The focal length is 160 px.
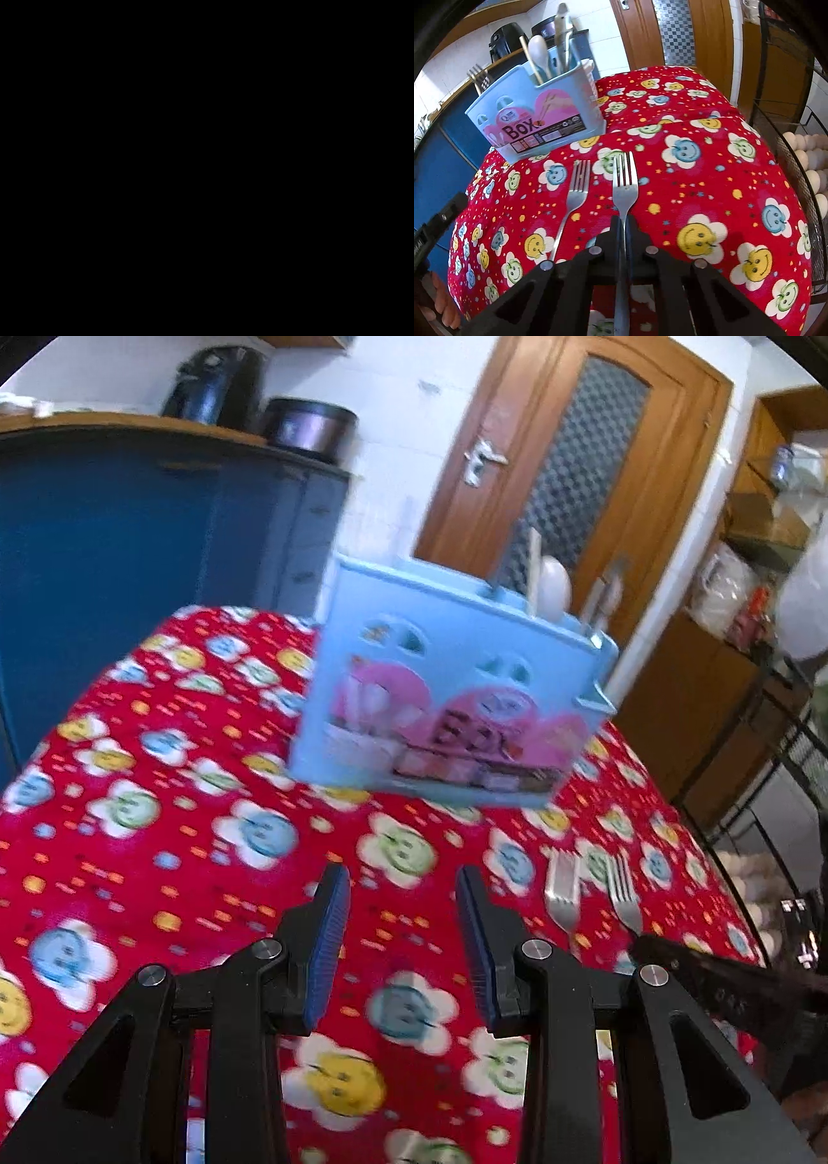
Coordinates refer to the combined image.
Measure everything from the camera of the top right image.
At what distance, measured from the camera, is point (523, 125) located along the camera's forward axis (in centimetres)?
16.6

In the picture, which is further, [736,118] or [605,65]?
[605,65]

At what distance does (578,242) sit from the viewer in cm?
12.7

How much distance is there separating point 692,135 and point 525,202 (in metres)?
0.21

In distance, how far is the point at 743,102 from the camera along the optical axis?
2.624ft

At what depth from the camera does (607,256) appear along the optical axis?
0.08 meters

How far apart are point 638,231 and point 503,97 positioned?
201 millimetres

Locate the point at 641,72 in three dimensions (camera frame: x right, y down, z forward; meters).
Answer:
(0.046, -0.248, 0.306)

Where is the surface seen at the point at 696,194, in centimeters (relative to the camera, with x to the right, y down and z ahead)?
(6.2, 1.3, 12.2)

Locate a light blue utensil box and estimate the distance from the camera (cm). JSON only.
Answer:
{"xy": [538, 121], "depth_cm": 16.7}

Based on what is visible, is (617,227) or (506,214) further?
(506,214)

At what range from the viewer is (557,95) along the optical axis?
0.15m

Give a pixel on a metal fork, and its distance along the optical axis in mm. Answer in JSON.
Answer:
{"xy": [625, 181], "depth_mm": 147}

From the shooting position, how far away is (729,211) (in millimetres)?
103

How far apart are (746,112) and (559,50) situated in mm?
1229

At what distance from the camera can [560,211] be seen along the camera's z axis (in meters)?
0.15

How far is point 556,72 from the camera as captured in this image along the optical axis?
6.40 inches

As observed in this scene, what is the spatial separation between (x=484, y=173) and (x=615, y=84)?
1.199 ft

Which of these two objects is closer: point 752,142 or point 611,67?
point 752,142

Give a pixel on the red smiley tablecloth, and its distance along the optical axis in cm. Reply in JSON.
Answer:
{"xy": [699, 160], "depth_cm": 13.9}
